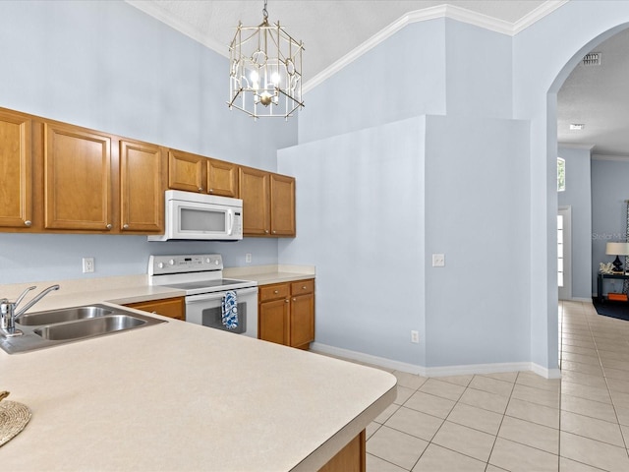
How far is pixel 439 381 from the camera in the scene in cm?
308

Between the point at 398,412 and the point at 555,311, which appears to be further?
the point at 555,311

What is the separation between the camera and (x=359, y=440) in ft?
3.17

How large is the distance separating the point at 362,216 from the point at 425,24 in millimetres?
2049

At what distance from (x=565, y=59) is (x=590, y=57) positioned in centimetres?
112

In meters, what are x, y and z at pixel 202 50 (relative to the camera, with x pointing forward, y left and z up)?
(3.59, 1.15, 1.92)

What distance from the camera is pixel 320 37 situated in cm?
382

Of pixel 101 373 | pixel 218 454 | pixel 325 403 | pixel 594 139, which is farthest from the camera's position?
pixel 594 139

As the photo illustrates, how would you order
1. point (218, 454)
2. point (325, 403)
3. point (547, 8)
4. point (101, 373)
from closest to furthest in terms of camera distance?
point (218, 454) < point (325, 403) < point (101, 373) < point (547, 8)

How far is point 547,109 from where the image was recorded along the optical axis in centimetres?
317

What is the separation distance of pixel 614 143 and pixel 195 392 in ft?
27.9

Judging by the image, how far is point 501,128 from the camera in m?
3.30

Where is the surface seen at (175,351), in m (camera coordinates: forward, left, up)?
(1.20, 0.48, -0.40)

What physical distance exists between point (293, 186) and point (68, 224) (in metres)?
2.38

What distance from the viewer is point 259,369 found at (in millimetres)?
1033

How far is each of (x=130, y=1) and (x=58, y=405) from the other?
340 centimetres

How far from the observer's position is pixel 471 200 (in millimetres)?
3271

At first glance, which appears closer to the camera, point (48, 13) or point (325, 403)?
point (325, 403)

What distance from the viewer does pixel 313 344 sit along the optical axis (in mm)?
4012

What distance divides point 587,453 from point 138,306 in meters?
2.94

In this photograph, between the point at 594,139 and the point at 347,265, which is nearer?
the point at 347,265

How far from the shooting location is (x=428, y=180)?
3.19 m

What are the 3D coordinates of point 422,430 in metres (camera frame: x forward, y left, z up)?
(2.30, -0.71, -1.29)
